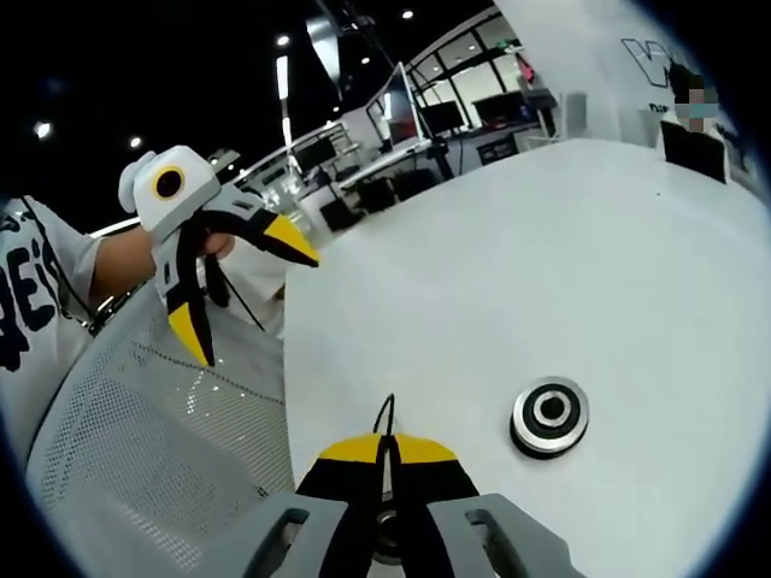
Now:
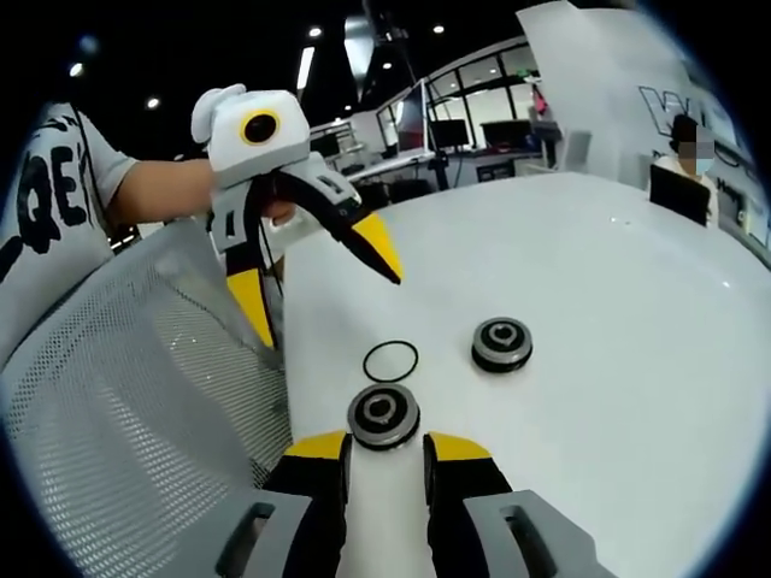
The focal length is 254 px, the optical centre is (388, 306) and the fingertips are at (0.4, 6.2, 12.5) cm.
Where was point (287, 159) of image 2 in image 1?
[203, 199]
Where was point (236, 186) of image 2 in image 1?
[169, 236]
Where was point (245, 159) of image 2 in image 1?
[167, 213]
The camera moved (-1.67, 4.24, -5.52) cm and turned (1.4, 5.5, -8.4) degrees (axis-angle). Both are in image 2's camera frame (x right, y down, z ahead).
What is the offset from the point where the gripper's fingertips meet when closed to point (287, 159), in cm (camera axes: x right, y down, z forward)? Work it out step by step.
Match in image 1: (203, 199)
Lens distortion: too large to triangulate
Estimated depth: about 15.9 cm
Right of the camera: about -7.7 cm
Down from the camera: about -11.2 cm
Offset = (right, down, depth) - fingertips = (-7.7, -11.2, 15.9) - (0.4, 6.2, 12.5) = (-8.1, -17.4, 3.4) cm
Between the fingers? no
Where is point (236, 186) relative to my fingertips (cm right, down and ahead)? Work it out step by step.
Match in image 1: (169, 236)
Lens distortion: too large to triangulate
Estimated depth: about 15.1 cm
Right of the camera: about -11.4 cm
Down from the camera: about -9.1 cm
Offset = (right, down, depth) - fingertips = (-11.4, -9.1, 15.1) - (0.4, 6.2, 12.5) = (-11.8, -15.3, 2.6) cm
Between the fingers? no
